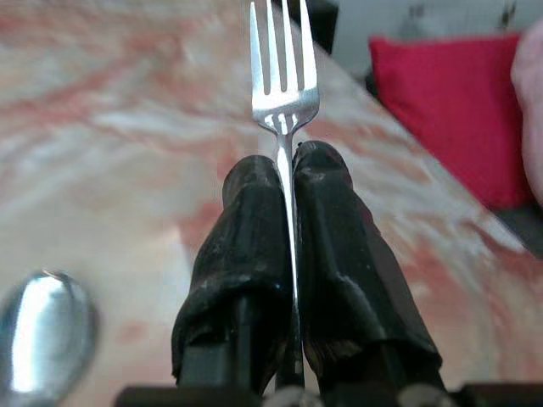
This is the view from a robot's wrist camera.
Kindly provide the distance between the surface at (x=381, y=46) and the silver fork located at (x=285, y=105). I need it in m. Roughly is fine. -> 0.63
please estimate depth for the silver fork located at (x=285, y=105)
I need it in m. Roughly is fine. -> 0.11
Check the photo: how much farther is the surface at (x=221, y=50) than the surface at (x=522, y=348)? I need it in m. Roughly is fine. -> 0.21
Under 0.1 m from the camera, the surface at (x=145, y=198)? -> No.
